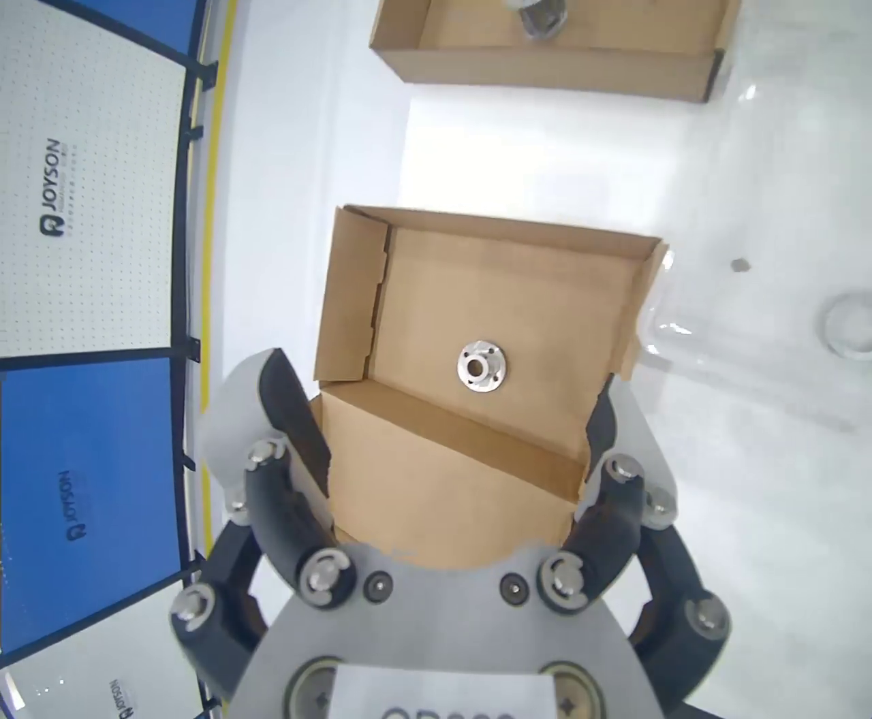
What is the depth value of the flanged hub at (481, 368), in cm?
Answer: 33.6
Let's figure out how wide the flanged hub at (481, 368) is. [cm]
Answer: 4.9
